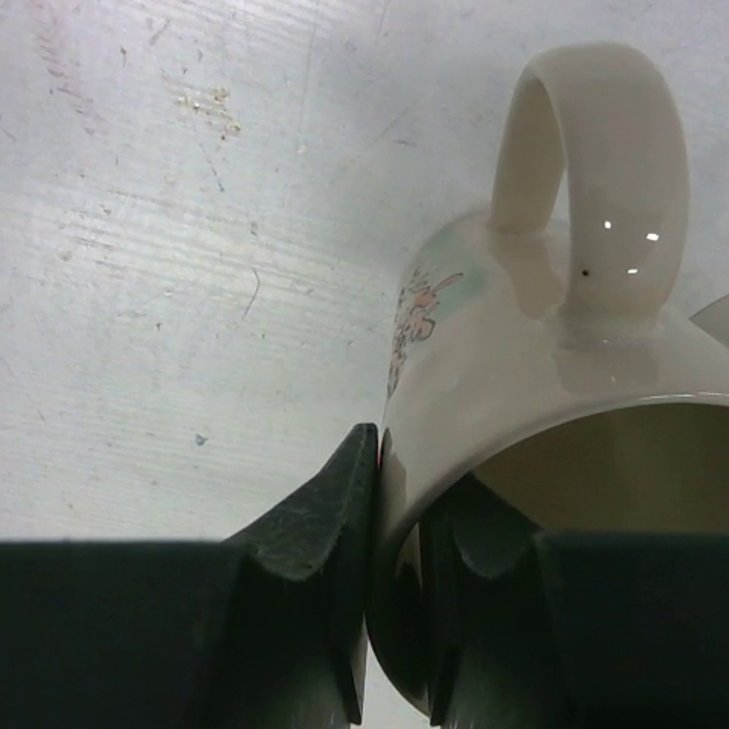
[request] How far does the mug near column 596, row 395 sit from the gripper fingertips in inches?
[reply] ~2.9 in
